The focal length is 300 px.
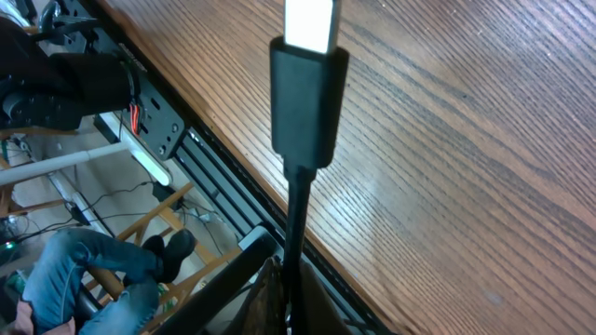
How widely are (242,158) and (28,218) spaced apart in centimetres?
375.3

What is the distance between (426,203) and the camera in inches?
10.05

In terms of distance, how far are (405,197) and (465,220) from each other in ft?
0.161

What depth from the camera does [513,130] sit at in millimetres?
211

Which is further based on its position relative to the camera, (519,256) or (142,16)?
(142,16)

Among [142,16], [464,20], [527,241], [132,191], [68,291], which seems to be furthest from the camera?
[132,191]

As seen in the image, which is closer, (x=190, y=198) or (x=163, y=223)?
(x=163, y=223)

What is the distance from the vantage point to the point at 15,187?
117.55 inches

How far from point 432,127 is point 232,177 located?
0.200m

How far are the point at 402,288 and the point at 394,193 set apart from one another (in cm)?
10.1

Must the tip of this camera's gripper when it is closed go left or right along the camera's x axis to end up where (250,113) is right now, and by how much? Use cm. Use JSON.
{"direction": "left", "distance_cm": 4.6}

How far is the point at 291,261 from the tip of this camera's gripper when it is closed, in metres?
0.007

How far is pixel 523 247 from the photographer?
0.231 meters

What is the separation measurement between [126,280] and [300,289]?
1367 mm

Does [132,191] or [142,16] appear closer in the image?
[142,16]

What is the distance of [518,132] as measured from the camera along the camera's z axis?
0.210 metres

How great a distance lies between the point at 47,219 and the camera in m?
2.884

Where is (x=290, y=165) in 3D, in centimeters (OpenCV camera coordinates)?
(-0.1, 0.0, 7.9)

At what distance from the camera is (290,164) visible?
79 mm

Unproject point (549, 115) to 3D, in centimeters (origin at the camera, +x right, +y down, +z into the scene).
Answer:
(16.9, -3.3, 19.9)

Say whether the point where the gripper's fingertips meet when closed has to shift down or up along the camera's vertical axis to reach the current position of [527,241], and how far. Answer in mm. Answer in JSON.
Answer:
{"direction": "down", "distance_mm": 23}

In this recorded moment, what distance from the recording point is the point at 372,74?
0.243 m

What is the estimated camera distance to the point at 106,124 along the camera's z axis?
1.965 m

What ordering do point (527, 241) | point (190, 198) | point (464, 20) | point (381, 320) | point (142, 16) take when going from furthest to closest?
point (190, 198) → point (142, 16) → point (381, 320) → point (527, 241) → point (464, 20)

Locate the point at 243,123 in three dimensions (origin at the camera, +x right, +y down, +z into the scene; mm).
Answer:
(-54, -45, 318)

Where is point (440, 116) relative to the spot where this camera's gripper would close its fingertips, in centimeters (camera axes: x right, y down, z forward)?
(11.1, -7.3, 13.4)

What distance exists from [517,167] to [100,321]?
123.2 centimetres
